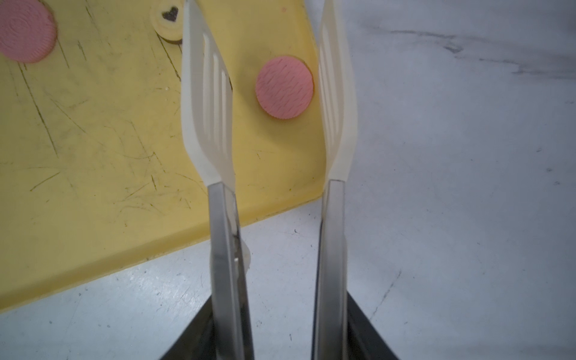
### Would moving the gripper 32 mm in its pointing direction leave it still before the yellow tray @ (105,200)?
yes

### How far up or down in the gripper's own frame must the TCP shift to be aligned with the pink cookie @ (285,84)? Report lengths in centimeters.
The gripper should go 8.0 cm up.

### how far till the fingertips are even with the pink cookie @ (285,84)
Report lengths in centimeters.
Close to 9.9 cm.

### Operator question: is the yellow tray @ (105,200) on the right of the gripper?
no

